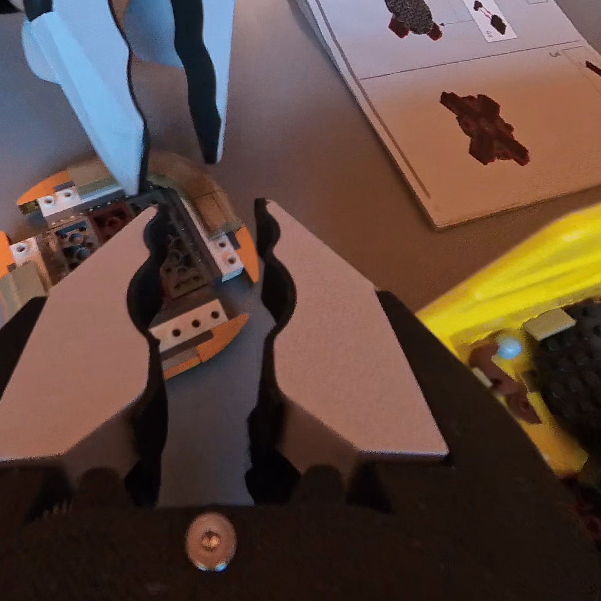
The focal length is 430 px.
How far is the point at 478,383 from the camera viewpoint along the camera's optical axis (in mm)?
84

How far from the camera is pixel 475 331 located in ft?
0.585

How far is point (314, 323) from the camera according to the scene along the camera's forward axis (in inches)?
3.54

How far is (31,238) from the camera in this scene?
0.149 metres

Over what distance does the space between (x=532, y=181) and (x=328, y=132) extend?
0.108m

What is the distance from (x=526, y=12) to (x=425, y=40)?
0.280 ft

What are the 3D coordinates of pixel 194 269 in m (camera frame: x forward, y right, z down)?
(0.169, -0.045, -0.013)

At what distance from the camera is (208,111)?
16.0 centimetres

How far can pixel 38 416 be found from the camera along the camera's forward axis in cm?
6.5

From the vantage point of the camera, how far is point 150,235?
0.359 feet

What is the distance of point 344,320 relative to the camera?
0.300ft

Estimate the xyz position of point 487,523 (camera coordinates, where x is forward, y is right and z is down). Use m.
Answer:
(0.066, 0.023, 0.028)

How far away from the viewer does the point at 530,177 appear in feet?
0.799

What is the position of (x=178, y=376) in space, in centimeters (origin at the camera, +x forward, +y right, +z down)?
(16.3, -4.8, 2.8)
